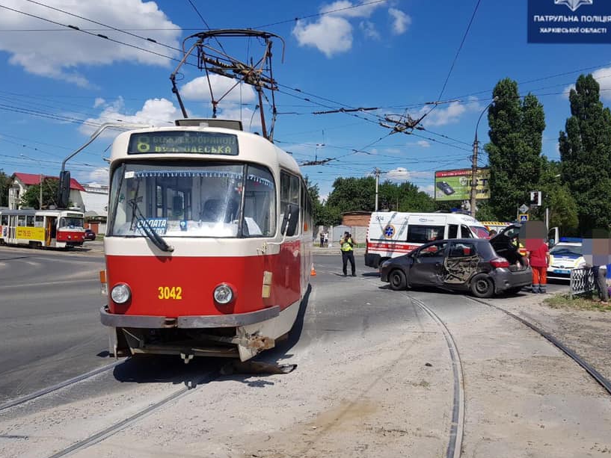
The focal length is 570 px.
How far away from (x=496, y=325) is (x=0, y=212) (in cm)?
4503

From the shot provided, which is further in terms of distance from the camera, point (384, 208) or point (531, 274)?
point (384, 208)

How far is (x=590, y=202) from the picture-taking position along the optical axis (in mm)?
47898

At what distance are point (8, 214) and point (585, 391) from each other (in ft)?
154

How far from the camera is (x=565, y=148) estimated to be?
4945 cm

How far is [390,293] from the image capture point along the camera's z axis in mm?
15789

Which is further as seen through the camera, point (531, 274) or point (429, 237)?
point (429, 237)

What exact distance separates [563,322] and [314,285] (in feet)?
27.9

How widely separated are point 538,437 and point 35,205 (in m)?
81.1

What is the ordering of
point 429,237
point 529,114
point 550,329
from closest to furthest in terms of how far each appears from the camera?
1. point 550,329
2. point 429,237
3. point 529,114

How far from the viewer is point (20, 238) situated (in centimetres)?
4406

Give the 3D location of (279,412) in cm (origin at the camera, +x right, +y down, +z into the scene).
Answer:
(-25, 172, 541)

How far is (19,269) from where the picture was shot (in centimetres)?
2489

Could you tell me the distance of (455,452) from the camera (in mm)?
4405

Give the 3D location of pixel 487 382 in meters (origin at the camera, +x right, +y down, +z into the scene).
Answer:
(2.08, 1.76, 6.52)

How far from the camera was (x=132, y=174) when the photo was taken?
20.6 ft

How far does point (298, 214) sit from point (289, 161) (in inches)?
28.1

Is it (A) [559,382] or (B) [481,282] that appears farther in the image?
(B) [481,282]

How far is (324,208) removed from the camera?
73999 mm

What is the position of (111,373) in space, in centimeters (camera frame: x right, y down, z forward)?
(-234, 173, 695)

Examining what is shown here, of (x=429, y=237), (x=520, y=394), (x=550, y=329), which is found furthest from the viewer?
(x=429, y=237)

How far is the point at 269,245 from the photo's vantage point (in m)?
6.43

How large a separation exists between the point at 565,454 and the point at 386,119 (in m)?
17.9
